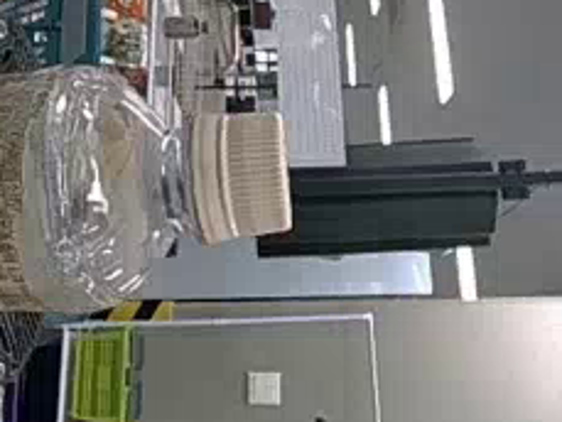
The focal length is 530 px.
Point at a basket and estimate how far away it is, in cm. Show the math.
Position in the image: (106, 393)
Edge pixels: (76, 376), (134, 379)
Span in the image = sqrt((134 - 76)**2 + (379 - 376)**2) = 58 px
Real span ~ 21.1 cm
Depth = focal length * real span / span in the image = 530 * 21.1 / 58 = 192.8 cm
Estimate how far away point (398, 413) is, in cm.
209.1
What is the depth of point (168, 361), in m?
2.214
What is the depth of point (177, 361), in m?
2.209
